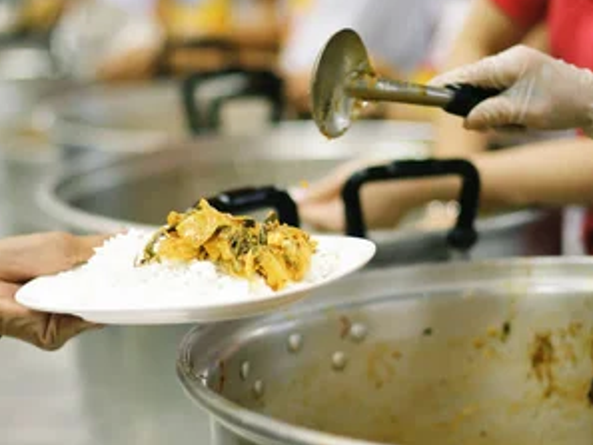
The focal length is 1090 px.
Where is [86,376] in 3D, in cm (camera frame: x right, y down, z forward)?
(-29, 21, 150)

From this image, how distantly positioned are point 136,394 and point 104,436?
0.50ft

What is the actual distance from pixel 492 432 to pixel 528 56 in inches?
16.3

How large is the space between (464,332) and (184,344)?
1.17 ft

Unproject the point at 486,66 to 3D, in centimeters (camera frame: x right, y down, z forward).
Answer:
(19, -16, 112)

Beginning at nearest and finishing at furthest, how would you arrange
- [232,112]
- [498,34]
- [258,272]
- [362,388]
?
[258,272]
[362,388]
[498,34]
[232,112]

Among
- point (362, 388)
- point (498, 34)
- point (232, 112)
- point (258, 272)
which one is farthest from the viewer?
point (232, 112)

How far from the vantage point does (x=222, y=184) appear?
1.99 meters

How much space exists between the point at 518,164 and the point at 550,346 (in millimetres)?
297

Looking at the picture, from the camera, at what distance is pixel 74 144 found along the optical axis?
212cm

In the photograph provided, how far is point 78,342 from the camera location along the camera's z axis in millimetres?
1498

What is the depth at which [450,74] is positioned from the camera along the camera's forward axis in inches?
44.9

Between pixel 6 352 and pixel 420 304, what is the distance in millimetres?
1249

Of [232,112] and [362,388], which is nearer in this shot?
[362,388]

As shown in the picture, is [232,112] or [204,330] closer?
[204,330]

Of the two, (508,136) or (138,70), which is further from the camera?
(138,70)

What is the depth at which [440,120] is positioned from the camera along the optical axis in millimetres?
1898

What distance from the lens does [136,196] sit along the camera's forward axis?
1.89 metres

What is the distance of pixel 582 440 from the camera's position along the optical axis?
1.21 metres

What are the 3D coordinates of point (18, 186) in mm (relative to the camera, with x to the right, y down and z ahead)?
(-749, -97, 2905)

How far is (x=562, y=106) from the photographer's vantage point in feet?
3.69

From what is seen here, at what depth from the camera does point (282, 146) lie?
2.02m

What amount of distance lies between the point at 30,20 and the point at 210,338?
13.3 feet
